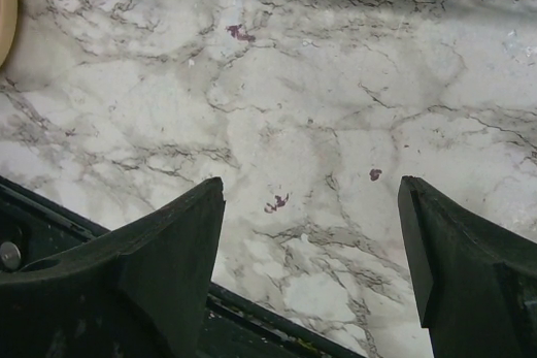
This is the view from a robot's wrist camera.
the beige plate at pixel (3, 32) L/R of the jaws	left
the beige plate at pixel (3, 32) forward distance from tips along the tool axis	22.9 centimeters
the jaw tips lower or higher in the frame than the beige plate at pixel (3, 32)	lower
